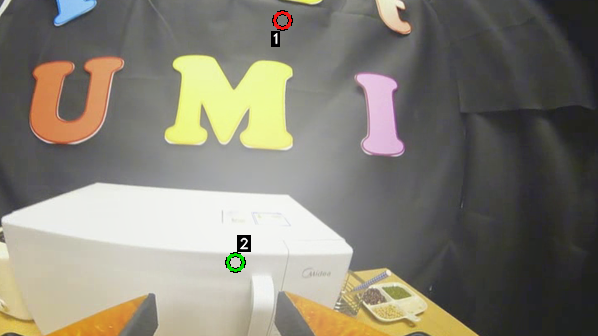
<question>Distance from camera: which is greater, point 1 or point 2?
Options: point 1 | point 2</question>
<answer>point 1</answer>
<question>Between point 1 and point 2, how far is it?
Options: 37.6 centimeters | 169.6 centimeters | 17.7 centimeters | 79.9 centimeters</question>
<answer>79.9 centimeters</answer>
